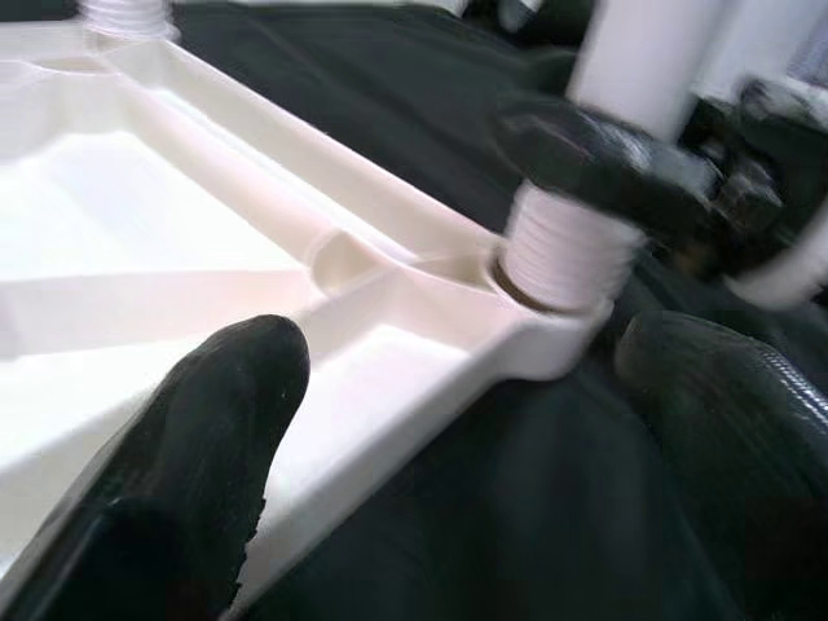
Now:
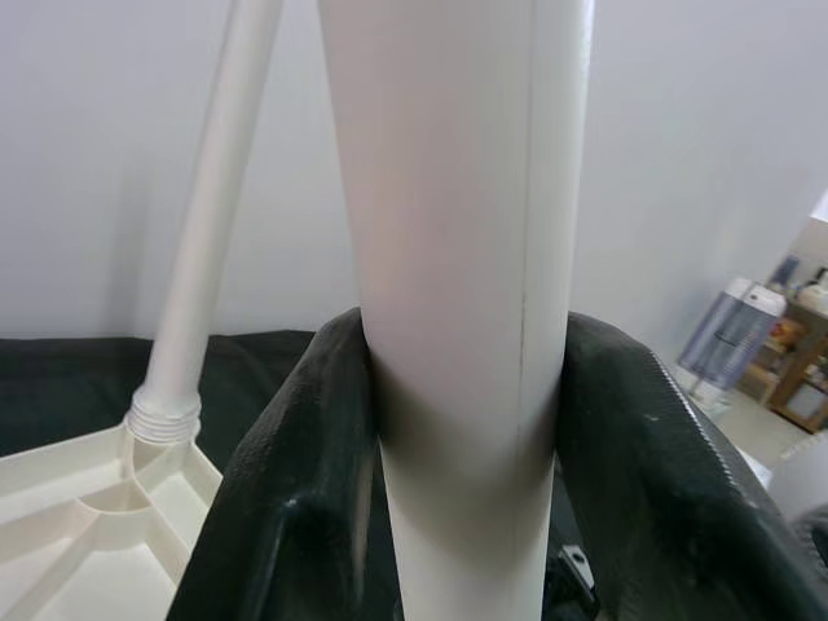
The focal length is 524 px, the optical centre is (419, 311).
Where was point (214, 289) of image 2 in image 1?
out of view
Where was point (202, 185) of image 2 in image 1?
out of view
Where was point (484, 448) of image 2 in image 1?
moved
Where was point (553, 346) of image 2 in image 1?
moved
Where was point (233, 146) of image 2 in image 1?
out of view
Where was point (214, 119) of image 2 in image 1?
out of view
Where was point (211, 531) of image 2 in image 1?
on the gripper
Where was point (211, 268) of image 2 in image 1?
out of view
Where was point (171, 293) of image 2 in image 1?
out of view
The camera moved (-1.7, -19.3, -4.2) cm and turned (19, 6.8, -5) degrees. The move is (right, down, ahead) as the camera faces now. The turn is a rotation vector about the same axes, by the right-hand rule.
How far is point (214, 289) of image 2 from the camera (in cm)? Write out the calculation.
Same point in image 1: out of view, so can't triangulate
Depth: about 37.3 cm
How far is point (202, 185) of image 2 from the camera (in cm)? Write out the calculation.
Same point in image 1: out of view, so can't triangulate
Depth: about 33.9 cm
